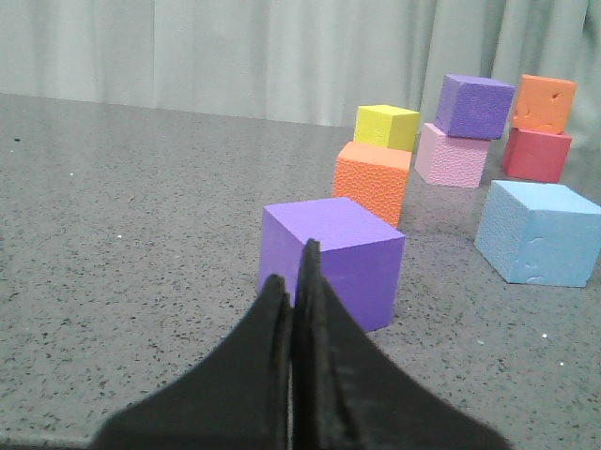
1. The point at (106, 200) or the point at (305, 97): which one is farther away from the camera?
Farther: the point at (305, 97)
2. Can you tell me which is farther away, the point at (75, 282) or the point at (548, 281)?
The point at (548, 281), it's more distant.
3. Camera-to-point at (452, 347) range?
It's 261mm away.
